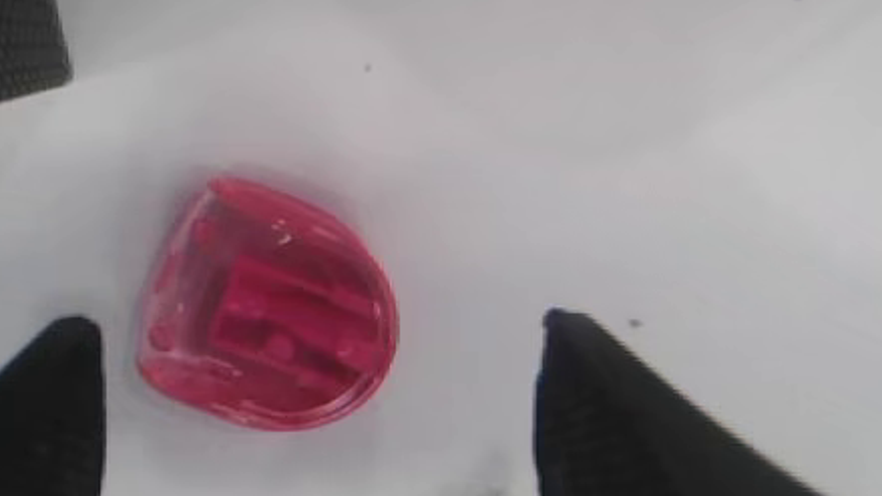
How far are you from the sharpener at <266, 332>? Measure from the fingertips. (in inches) Approx. 1.5 inches.
